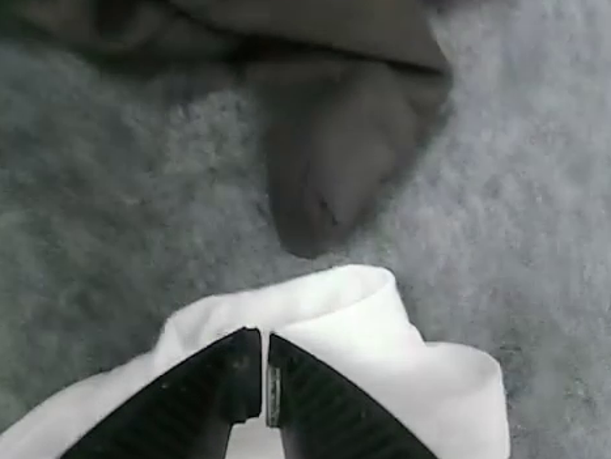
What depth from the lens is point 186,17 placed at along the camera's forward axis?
0.131m

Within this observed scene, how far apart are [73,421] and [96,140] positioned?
70 millimetres

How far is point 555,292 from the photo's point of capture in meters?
0.177

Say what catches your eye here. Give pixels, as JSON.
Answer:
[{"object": "white shirt", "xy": [421, 382]}]

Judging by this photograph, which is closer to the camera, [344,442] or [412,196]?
[344,442]

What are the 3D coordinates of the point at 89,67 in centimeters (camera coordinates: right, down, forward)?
(-5.5, -4.1, 15.2)

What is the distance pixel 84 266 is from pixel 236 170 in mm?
46

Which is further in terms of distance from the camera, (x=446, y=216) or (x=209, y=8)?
(x=446, y=216)

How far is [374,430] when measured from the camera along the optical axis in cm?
9.9

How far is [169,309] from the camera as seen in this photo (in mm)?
155

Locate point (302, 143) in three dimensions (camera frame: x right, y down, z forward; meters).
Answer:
(-0.001, -0.021, 0.143)

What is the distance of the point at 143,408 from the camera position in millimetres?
101

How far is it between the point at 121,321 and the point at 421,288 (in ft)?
0.273

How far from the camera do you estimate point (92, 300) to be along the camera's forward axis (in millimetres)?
151

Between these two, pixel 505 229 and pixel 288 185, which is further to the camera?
pixel 505 229

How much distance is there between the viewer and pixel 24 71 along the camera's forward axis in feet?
0.490

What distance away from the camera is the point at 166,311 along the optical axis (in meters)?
0.155

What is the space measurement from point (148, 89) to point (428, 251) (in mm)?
88
